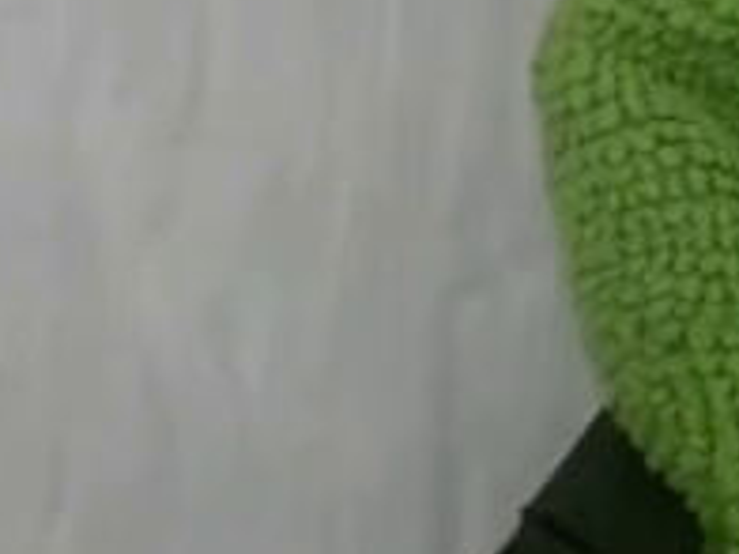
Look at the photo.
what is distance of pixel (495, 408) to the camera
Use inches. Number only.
5.0
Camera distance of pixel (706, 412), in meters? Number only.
0.078
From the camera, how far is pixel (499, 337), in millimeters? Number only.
127
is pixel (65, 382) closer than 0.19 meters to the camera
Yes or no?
yes
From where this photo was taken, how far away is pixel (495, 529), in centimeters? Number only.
12.6
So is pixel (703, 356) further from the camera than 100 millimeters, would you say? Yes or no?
no
